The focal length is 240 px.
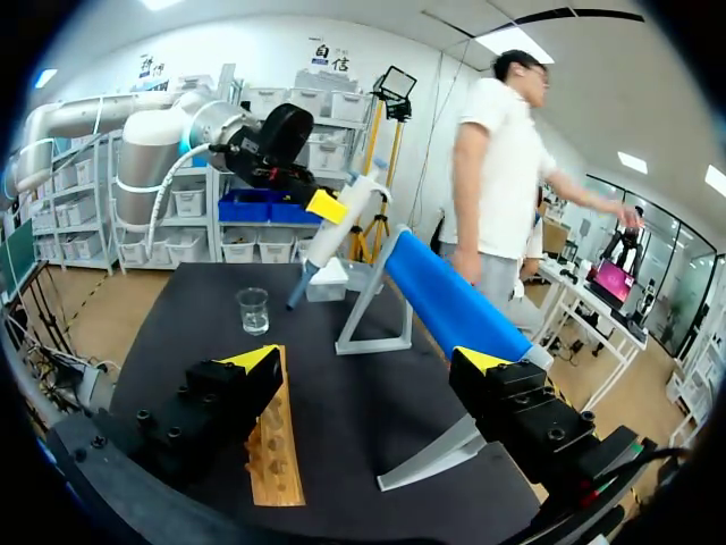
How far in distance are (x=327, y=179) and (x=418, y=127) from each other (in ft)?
3.709

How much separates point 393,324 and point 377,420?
27.1cm

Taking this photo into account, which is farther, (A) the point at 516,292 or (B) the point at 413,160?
(B) the point at 413,160

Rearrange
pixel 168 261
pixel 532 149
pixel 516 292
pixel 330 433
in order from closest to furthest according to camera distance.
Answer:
pixel 330 433
pixel 532 149
pixel 516 292
pixel 168 261

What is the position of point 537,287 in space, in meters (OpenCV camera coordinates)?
(2.506, 0.317, 2.905)

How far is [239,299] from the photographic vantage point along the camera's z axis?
43.3 cm

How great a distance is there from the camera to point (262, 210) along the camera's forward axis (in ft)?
5.437

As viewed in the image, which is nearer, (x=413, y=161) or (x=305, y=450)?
(x=305, y=450)

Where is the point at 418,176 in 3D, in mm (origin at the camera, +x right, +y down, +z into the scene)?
(554, -997, 2495)

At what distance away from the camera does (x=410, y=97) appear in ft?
6.675

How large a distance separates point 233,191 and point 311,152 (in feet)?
3.011

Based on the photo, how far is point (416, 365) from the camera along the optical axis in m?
0.464

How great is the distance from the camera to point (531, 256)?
3.370 ft

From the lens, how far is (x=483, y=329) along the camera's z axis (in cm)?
19.2

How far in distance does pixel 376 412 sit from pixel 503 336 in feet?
0.909

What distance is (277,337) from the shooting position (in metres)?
0.470

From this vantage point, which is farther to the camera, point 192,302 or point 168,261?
point 168,261

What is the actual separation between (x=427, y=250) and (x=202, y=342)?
0.467 m

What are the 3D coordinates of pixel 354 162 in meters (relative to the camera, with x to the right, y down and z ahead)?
(-0.122, -0.925, 2.006)

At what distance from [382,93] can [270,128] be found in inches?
62.47

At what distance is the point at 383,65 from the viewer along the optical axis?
180.1cm

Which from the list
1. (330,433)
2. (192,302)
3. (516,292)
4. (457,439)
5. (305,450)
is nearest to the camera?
(457,439)

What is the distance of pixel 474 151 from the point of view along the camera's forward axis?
0.555 meters
